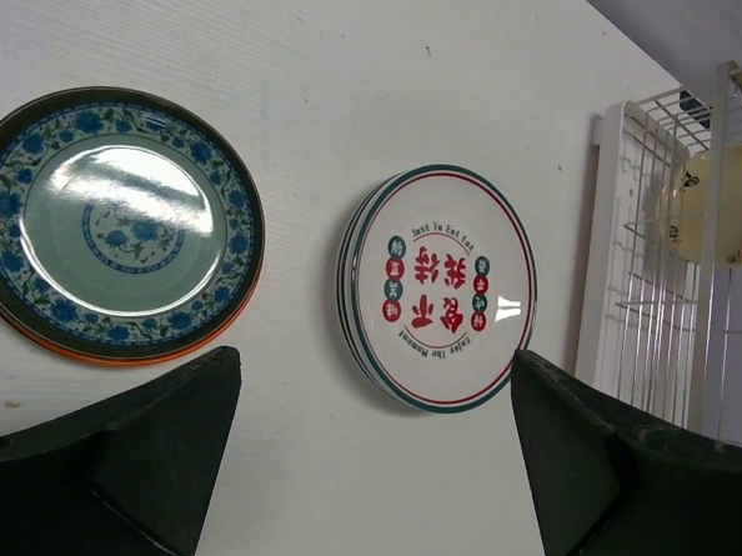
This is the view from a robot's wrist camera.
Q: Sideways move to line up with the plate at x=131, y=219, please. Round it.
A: 15 cm to the left
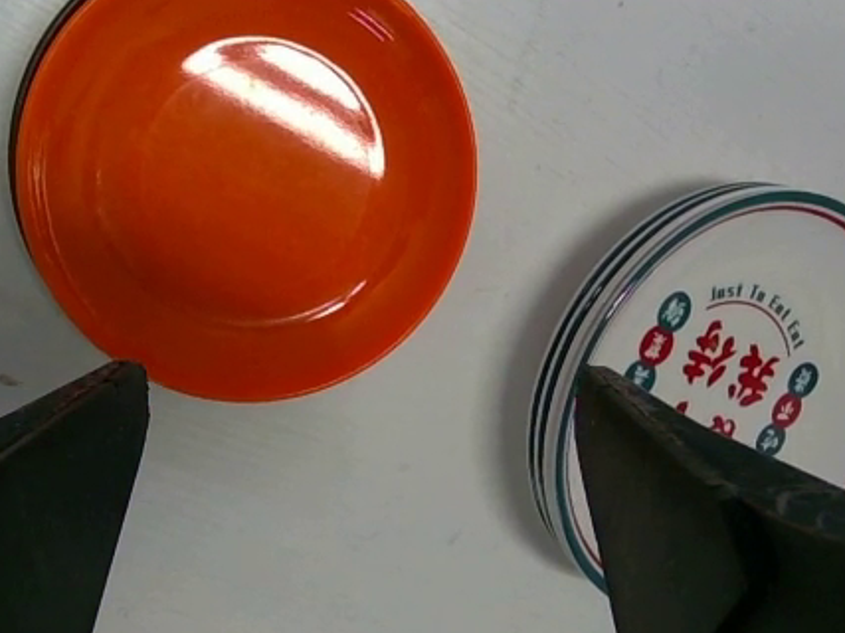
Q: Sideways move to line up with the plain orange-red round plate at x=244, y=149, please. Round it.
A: 4 cm to the left
